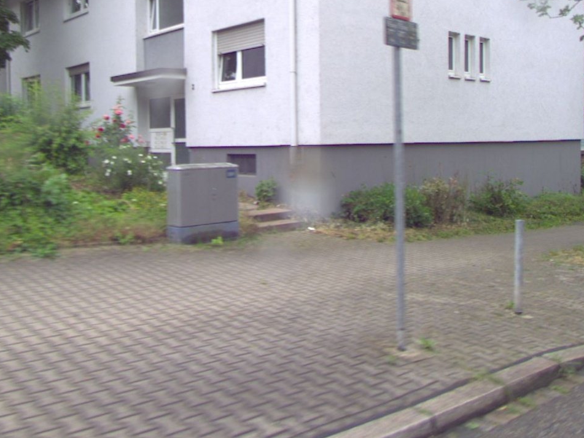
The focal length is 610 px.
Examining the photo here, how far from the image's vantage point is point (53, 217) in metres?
8.07

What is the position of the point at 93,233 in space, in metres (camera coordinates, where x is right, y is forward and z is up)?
(-2.73, 8.15, -0.19)

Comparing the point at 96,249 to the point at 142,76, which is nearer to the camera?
the point at 96,249

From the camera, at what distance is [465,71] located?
14310mm

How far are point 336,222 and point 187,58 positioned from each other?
213 inches

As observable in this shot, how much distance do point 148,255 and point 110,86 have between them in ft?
33.2

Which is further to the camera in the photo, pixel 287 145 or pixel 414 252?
pixel 287 145

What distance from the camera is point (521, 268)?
8.51 m

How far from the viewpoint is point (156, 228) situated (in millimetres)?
8767

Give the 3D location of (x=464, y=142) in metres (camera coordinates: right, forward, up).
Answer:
(3.95, 14.56, 1.71)

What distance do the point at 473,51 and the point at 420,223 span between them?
17.5ft

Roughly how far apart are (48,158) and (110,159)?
119 centimetres

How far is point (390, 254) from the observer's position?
899 centimetres

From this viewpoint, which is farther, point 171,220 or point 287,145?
point 287,145

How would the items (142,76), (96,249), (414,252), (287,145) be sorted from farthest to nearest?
(142,76) → (287,145) → (414,252) → (96,249)

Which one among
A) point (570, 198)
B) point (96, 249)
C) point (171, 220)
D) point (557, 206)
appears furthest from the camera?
point (570, 198)

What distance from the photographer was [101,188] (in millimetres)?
10919

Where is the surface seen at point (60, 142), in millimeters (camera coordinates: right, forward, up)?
(-3861, 9737, 1208)

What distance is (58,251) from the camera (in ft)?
24.0

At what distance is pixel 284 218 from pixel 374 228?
1.56 m

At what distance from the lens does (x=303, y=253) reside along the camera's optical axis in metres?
8.59

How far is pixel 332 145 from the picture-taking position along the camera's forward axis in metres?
11.3

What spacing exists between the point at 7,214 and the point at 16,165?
3.23 feet
